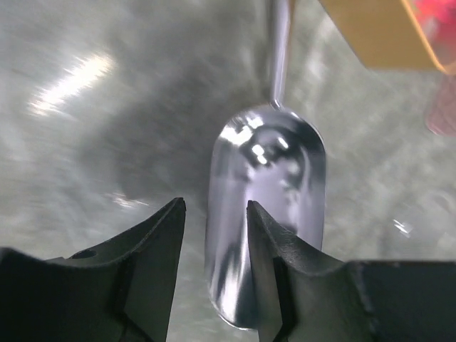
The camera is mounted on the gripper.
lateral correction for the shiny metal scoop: right
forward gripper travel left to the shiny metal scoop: 4 cm
